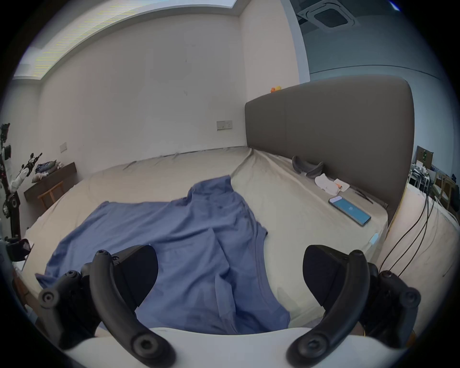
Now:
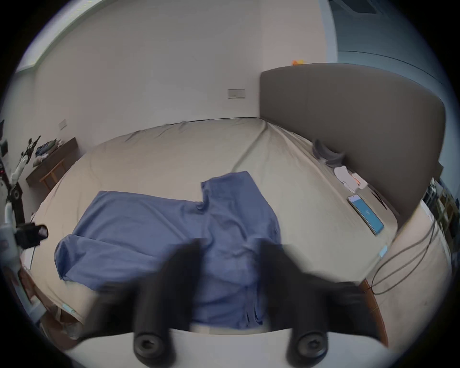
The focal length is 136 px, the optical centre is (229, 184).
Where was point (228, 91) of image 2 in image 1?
[216, 123]
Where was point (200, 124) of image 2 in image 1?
[192, 154]
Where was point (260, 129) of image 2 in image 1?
[246, 155]
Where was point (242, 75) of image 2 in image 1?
[228, 107]
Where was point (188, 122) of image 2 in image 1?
[181, 153]
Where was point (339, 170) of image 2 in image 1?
[319, 179]
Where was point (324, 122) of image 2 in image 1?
[302, 139]
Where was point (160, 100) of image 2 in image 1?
[155, 133]
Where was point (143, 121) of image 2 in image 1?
[140, 151]
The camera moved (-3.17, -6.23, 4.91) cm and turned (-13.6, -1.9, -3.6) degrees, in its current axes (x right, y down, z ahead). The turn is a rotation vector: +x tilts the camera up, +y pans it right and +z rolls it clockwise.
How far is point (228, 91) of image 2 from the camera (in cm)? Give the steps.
Match in image 1: (216, 123)
Lens distortion: too large to triangulate
Estimated depth ≈ 115.5 cm
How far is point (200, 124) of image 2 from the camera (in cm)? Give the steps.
Match in image 1: (192, 154)
Lens distortion: too large to triangulate
Estimated depth ≈ 109.7 cm
